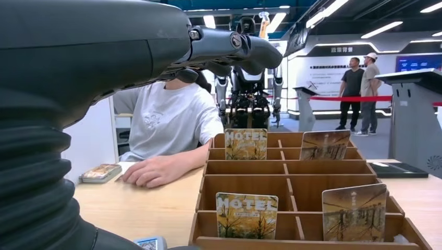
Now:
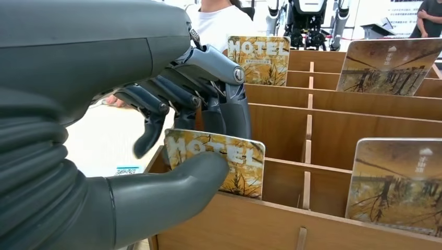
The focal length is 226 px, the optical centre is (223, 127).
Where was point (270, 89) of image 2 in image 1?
[257, 163]
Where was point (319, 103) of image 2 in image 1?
[291, 170]
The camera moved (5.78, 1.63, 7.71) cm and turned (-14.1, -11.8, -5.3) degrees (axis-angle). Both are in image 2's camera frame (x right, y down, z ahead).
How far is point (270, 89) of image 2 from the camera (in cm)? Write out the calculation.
In image 1: (257, 163)
Lens distortion: small
Without the rotation = (257, 163) rotated by (14.1, 11.8, 5.3) degrees = (305, 113)
Disparity in x = 305 - 270 = 35 px
Pixels from centre = 305 - 223 = 82 px
Depth = (focal length × move right - pixels from centre × move ahead) / disparity = (226 × 5.78 - 82 × 7.71) / 35 = (1306.28 - 632.22) / 35 = 674.06 / 35 = 19.3 cm
